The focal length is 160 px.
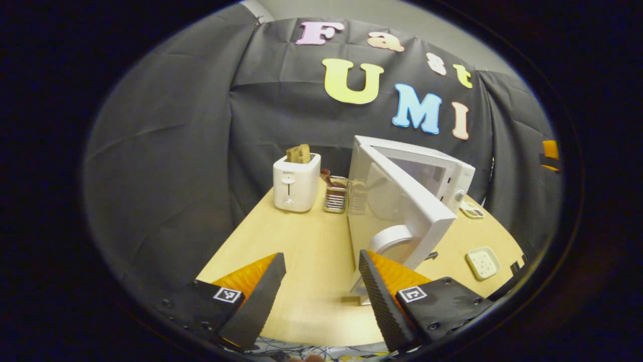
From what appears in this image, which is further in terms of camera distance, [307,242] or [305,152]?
[305,152]

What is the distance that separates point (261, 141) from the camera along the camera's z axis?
0.79 metres

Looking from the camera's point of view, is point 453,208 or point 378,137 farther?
point 378,137

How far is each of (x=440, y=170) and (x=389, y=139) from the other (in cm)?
44.6

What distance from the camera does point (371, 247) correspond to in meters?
0.16

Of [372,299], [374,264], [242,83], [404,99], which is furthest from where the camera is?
[404,99]

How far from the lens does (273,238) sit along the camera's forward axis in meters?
0.40

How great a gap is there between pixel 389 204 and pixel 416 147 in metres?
0.60

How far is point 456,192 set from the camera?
428mm

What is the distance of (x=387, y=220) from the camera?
0.664 feet

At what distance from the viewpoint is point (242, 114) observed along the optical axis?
0.71 meters

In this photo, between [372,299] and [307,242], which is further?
[307,242]

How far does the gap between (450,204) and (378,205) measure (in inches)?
17.36

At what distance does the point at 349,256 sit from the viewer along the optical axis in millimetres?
360

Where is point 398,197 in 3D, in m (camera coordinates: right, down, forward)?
(0.093, 0.019, 0.181)

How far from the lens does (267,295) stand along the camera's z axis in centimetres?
8.3

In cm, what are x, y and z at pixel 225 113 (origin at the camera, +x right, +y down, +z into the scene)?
(-51.1, -42.0, 65.7)

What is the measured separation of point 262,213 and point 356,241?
0.32m

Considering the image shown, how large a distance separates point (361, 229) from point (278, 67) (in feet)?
3.10

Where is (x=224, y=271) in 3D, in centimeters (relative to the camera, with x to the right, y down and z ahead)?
(-21.3, 21.7, 25.1)

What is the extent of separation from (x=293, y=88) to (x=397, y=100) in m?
0.59

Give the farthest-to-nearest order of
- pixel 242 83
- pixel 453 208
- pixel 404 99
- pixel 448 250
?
1. pixel 404 99
2. pixel 242 83
3. pixel 453 208
4. pixel 448 250

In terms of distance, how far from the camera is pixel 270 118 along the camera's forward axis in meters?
0.75
